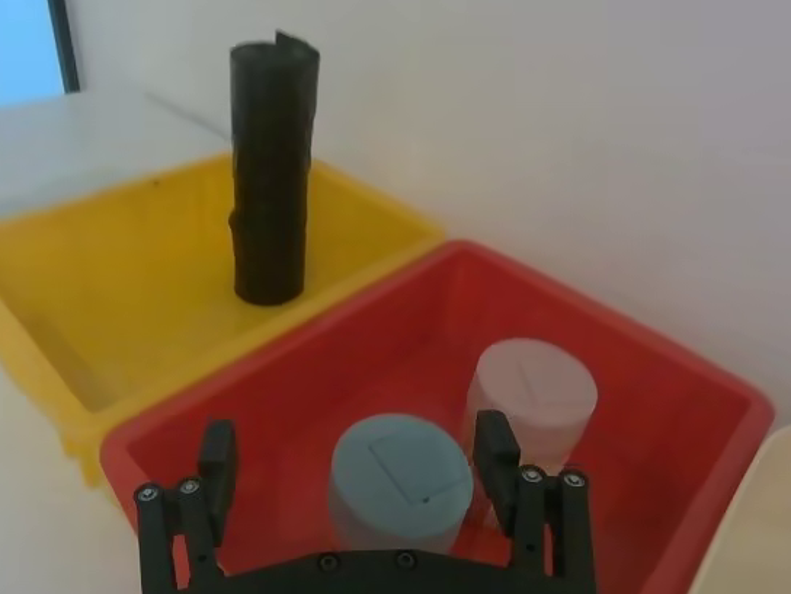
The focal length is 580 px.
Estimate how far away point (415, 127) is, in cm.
43.1
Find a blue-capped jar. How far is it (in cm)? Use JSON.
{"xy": [400, 482], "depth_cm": 19.5}
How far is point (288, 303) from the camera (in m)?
0.391
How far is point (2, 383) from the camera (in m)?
0.324
